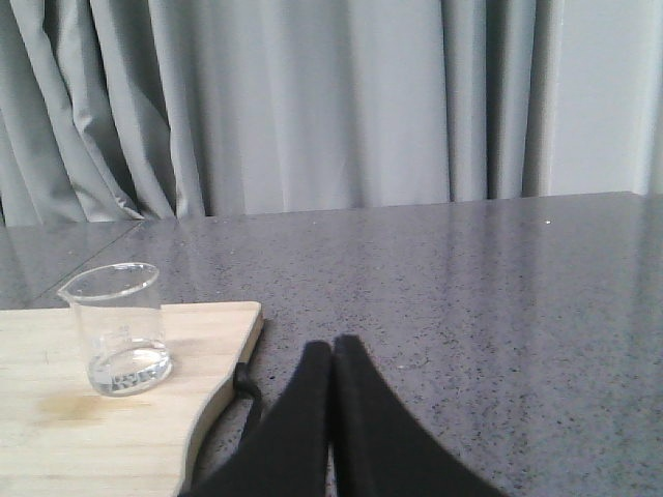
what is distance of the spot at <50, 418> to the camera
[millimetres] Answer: It's roughly 265 mm from the lens.
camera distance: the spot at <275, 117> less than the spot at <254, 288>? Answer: No
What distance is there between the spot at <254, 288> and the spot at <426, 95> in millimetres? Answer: ~362 mm
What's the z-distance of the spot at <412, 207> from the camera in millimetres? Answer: Somewhere near 695 mm.
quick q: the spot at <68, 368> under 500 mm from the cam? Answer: Yes
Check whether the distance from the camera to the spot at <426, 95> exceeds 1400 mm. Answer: No
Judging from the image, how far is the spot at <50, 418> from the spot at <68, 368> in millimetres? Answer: I get 54 mm.
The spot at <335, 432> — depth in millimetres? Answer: The spot at <335, 432> sits about 96 mm away.
